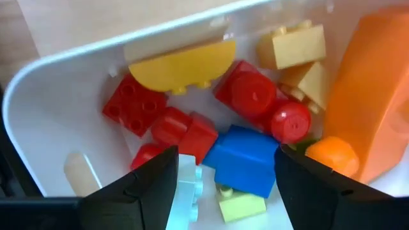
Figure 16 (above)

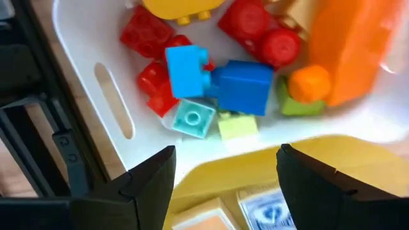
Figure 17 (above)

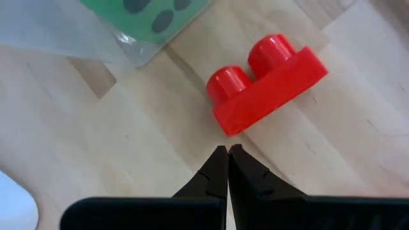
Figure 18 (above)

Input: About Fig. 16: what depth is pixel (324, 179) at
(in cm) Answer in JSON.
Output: {"result_cm": 6.7}
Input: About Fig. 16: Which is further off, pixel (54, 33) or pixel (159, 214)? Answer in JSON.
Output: {"result": "pixel (54, 33)"}
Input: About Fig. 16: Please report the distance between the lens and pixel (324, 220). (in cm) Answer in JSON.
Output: {"result_cm": 6.5}
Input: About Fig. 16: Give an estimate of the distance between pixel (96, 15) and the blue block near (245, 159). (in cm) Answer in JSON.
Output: {"result_cm": 14.0}
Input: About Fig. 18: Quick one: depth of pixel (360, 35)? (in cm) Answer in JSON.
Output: {"result_cm": 13.1}
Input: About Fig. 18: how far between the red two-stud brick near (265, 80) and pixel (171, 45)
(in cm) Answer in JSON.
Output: {"result_cm": 7.9}
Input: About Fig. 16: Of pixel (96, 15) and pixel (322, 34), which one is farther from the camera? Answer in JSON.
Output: {"result": "pixel (96, 15)"}
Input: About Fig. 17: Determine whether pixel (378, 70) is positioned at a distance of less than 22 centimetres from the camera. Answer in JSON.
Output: {"result": true}
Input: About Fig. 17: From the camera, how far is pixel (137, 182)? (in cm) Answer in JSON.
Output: {"result_cm": 6.7}
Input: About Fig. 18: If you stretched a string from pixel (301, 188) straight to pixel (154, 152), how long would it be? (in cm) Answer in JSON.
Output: {"result_cm": 11.0}
